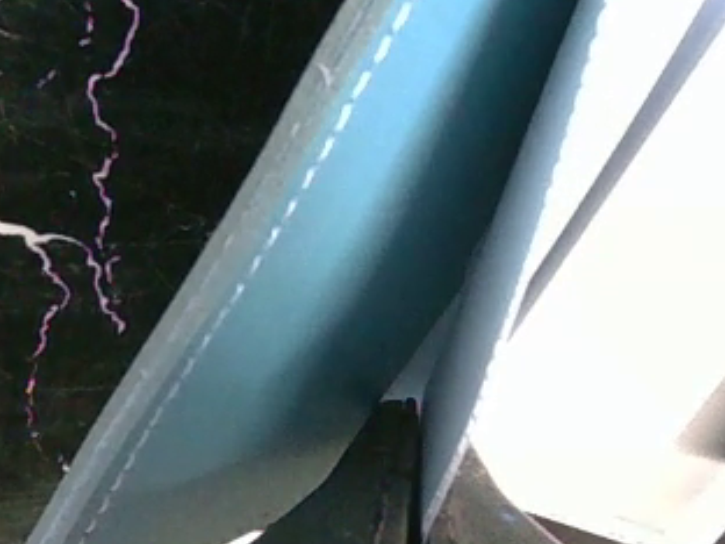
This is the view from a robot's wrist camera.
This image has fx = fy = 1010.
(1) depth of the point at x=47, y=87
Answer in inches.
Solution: 4.3 in.
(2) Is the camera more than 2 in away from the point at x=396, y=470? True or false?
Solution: True.
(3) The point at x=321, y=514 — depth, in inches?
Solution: 3.9 in.
